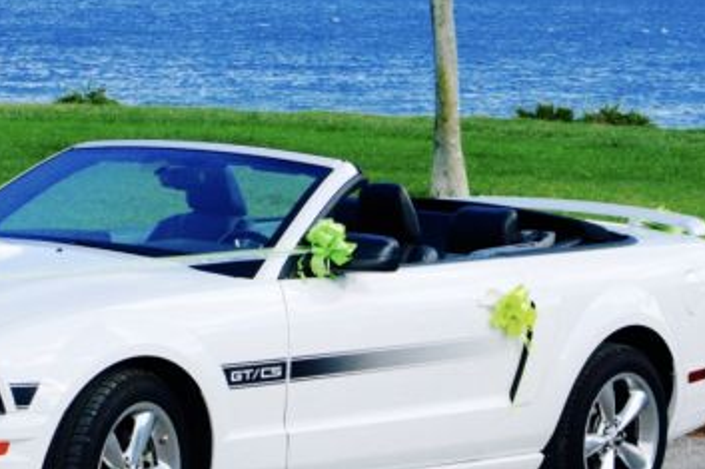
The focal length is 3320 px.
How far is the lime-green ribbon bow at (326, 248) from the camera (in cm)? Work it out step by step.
Edges: (326, 218), (326, 278)
Real span ≈ 19.8 cm
Span in pixels = 278 - 218 = 60 px
Distance = focal length * real span / span in pixels = 3320 * 19.8 / 60 = 1095.6 cm
